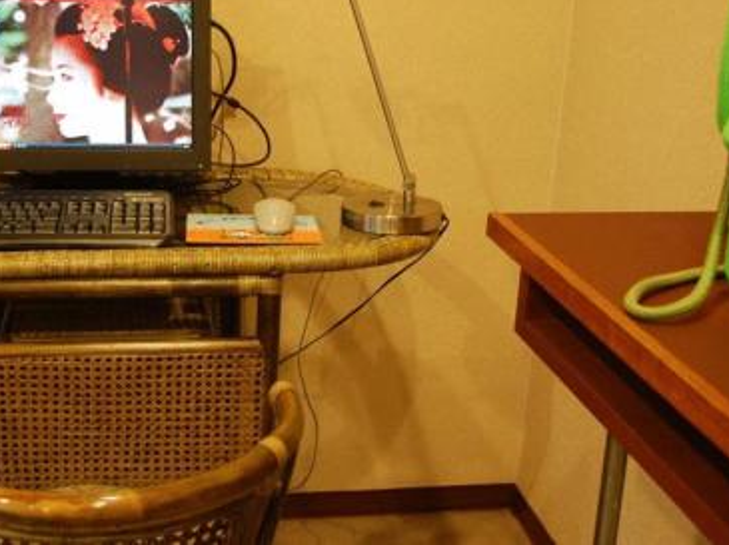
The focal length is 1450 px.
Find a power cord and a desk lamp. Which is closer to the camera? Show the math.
Power cord: at (368, 298), depth: about 251.0 cm
Desk lamp: at (352, 206), depth: about 201.5 cm
Compare the depths: 201.5 < 251.0
Closer to the camera: desk lamp
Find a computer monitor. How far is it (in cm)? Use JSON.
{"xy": [88, 74], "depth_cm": 208.5}
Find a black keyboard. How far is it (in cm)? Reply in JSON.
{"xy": [6, 218], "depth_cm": 188.6}
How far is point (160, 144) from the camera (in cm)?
209.9
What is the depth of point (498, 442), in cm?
264.4
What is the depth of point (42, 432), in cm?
182.4
